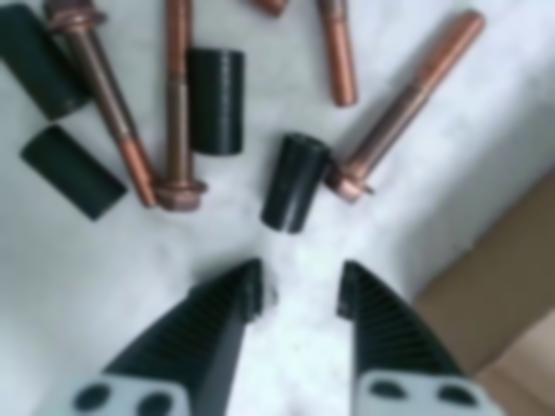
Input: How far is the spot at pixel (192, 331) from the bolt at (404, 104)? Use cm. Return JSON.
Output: {"result_cm": 9.6}
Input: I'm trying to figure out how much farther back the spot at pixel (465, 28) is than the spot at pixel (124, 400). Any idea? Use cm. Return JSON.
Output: {"result_cm": 5.2}
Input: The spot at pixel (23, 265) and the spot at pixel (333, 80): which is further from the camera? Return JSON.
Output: {"result": "spot at pixel (23, 265)"}
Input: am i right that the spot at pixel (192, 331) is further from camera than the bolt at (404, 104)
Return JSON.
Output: {"result": false}
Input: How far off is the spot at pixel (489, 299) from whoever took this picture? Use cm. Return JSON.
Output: {"result_cm": 13.1}
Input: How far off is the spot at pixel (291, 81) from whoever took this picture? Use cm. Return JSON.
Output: {"result_cm": 13.7}
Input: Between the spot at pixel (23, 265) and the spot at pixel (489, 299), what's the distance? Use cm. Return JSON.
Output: {"result_cm": 18.0}
